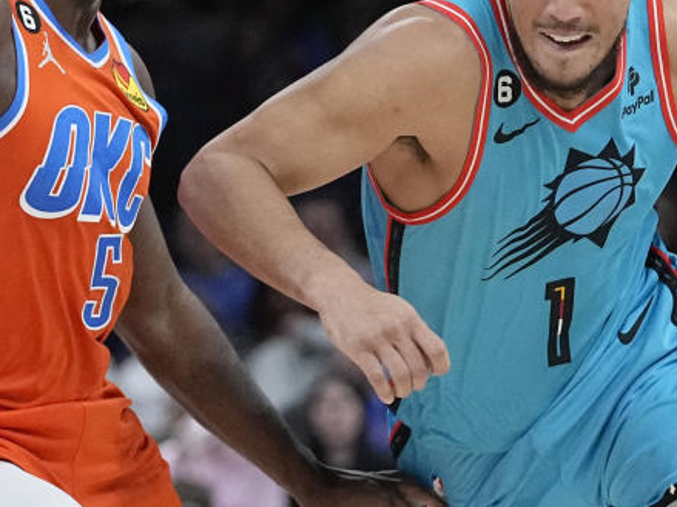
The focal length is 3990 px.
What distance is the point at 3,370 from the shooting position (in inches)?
290

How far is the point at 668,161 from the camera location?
26.6 feet

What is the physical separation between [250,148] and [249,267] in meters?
0.25

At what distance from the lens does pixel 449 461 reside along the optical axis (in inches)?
323

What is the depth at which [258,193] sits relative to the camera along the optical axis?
724 centimetres

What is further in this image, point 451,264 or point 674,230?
point 674,230

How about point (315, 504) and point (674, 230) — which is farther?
point (674, 230)

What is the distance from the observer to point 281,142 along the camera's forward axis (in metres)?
7.39

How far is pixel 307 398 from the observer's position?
1529cm

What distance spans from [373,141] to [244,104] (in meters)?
12.2

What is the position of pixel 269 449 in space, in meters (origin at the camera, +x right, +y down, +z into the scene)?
(-0.14, 0.41, 8.34)

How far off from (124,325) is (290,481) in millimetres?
482

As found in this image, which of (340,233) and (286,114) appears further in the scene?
(340,233)

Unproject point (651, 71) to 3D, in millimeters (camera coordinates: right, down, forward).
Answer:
(626, -364, 7959)

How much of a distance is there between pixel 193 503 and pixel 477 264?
6060 millimetres

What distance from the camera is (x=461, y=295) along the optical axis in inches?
312

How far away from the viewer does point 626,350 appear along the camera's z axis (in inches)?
314

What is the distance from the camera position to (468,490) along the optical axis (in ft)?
26.9

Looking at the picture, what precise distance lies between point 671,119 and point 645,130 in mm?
137

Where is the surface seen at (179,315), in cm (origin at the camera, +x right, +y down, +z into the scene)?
(-33, 13, 827)

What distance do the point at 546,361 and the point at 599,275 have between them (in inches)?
7.9
